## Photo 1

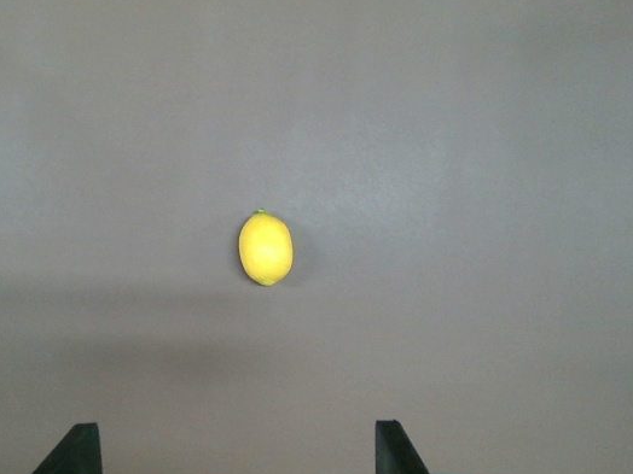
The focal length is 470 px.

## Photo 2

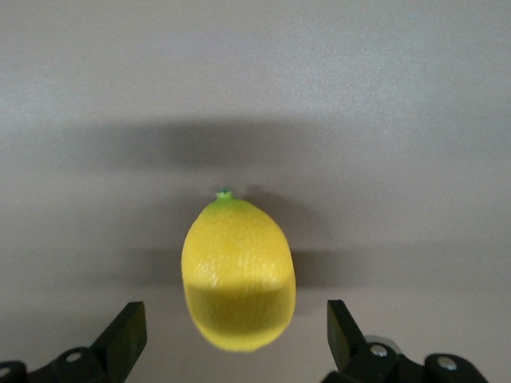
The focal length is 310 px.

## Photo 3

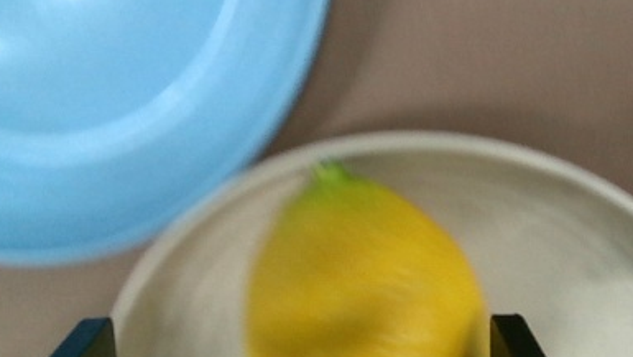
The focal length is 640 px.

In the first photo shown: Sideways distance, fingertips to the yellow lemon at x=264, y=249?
0.3 inches to the right.
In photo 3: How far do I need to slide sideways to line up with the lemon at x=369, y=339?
0.6 inches to the right.
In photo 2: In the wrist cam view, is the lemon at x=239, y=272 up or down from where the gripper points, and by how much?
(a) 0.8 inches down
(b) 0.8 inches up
b
